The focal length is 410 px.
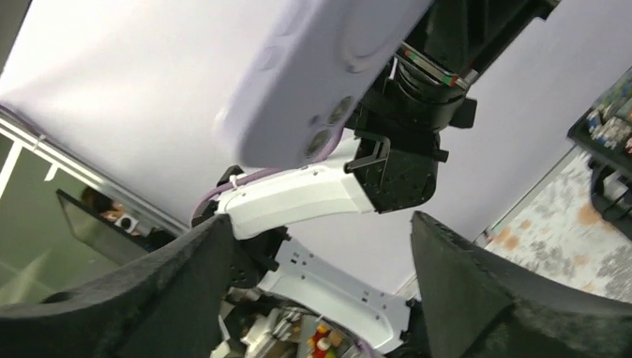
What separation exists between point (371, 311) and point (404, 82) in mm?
338

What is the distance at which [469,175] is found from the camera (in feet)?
2.58

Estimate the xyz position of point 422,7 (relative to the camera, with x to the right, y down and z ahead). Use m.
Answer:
(0.044, -0.071, 0.165)

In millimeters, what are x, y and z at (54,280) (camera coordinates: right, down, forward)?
(-1913, 741, 2988)

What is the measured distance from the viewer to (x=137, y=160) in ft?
2.74

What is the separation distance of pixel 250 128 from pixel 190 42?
685mm

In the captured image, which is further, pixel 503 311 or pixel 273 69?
pixel 273 69

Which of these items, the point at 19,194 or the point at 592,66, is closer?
the point at 592,66

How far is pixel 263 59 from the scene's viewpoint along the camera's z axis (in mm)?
117

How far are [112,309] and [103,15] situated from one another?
812 mm

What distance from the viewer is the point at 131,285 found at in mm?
82

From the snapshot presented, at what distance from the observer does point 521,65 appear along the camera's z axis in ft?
2.30

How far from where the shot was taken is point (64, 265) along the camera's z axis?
2930 mm

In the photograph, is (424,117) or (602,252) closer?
(424,117)

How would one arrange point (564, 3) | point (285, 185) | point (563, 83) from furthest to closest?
1. point (563, 83)
2. point (564, 3)
3. point (285, 185)

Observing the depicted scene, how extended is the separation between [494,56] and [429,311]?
0.16m

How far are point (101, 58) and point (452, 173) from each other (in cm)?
70.4

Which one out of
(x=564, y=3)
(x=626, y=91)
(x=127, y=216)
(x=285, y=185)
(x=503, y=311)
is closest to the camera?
(x=503, y=311)

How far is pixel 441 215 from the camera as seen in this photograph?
82.7cm

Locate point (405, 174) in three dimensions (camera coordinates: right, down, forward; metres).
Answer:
(0.074, -0.004, 0.334)

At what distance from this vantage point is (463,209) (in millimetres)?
818

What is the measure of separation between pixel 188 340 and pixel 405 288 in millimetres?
834

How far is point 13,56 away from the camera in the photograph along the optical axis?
77.1 centimetres
